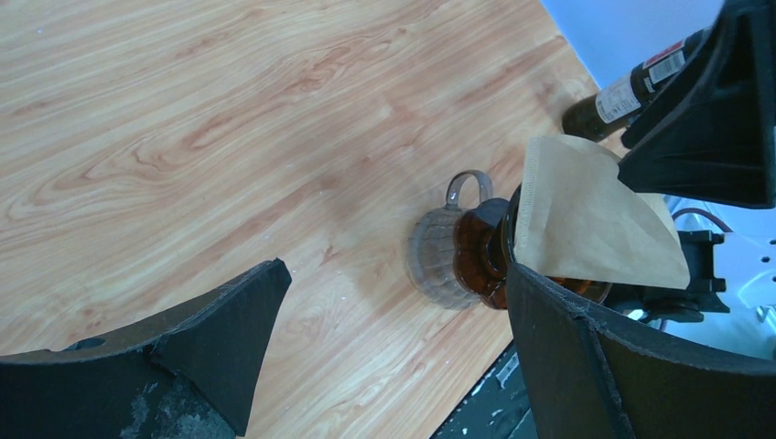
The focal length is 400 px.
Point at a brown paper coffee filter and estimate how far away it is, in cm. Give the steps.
Position in the image: (594, 230)
Opposite edges: (520, 202), (670, 217)
Apparent span = √((670 − 520)² + (217 − 202)²) = 151 px
Actual span ≈ 9.4 cm
Distance = focal length × actual span / apparent span = 400 × 9.4 / 151 = 24.9 cm
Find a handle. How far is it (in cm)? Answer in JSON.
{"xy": [483, 180], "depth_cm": 37.4}
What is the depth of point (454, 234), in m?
0.334
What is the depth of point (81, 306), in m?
0.300
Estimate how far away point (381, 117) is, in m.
0.445
